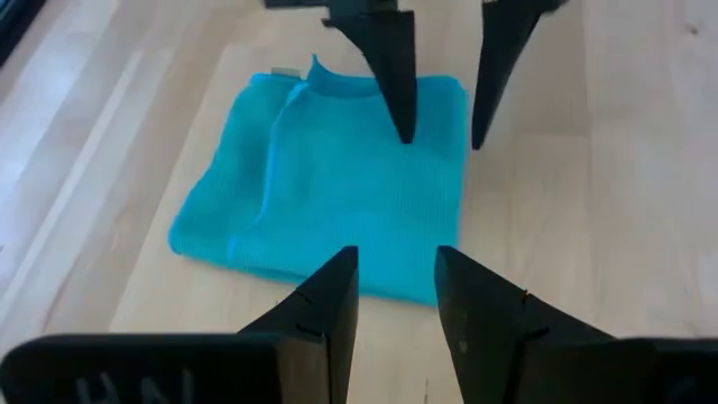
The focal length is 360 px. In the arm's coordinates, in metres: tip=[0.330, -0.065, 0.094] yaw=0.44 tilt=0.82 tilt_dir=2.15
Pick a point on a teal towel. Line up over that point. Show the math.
Teal towel: at (315, 185)
Going straight down, the gripper lands at: (407, 320)
Error right in the picture ≈ -0.054 m
Error up in the picture ≈ 0.084 m
Picture right, in the arm's axes = (cos(yaw), sin(yaw)) = (cos(0.44), sin(0.44)) = (0.905, 0.426)
Picture up, in the arm's axes = (-sin(yaw), cos(yaw)) = (-0.426, 0.905)
Move = error right * picture right + error up * picture up = -0.054 * (0.905, 0.426) + 0.084 * (-0.426, 0.905) = (-0.085, 0.053) m
Target = tip + move = (0.330, -0.065) + (-0.085, 0.053) = (0.245, -0.012) m
Length of the move = sqrt((-0.085)^2 + 0.053^2) = 0.100 m
Lined up before the move (within 0.02 m)? 0.100 >= 0.02, so no
